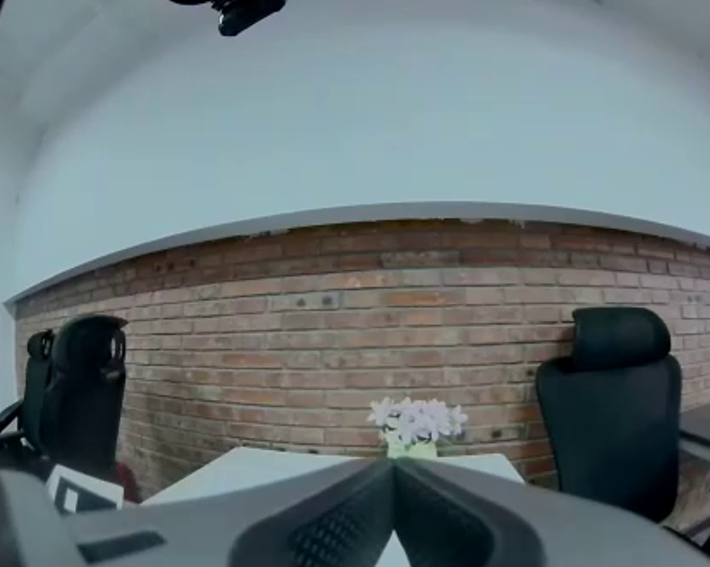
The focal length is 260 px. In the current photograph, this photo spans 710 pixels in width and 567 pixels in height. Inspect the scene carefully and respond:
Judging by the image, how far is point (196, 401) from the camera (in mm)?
818

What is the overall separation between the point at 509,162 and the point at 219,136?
3.073 feet

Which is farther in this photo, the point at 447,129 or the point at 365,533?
the point at 447,129

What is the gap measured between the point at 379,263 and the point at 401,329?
20.8 cm

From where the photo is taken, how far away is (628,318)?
493mm

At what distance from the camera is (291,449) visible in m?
0.718

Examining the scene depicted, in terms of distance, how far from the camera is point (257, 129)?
2.672ft

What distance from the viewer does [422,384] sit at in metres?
0.688

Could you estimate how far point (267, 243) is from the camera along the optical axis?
2.874 ft

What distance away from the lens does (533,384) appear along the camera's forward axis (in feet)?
2.033

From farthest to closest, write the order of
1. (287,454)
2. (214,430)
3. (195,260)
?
(195,260)
(214,430)
(287,454)

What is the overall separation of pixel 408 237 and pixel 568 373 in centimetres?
60.8

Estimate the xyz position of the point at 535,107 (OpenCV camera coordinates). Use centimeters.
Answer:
(55.0, -60.0, 66.0)

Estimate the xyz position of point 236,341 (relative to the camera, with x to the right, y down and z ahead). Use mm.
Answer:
(-400, 181, 829)

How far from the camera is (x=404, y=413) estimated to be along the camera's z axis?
51.9 centimetres

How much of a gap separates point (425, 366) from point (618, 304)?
70.0 centimetres

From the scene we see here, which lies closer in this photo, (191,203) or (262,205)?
(262,205)

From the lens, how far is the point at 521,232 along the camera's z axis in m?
0.723

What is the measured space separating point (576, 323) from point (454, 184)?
0.497m

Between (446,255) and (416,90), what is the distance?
54.1 cm

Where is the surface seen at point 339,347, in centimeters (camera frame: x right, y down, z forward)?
(-4.8, 19.0, 75.7)

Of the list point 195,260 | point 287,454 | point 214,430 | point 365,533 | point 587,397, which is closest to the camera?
point 365,533

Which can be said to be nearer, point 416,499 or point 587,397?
point 416,499
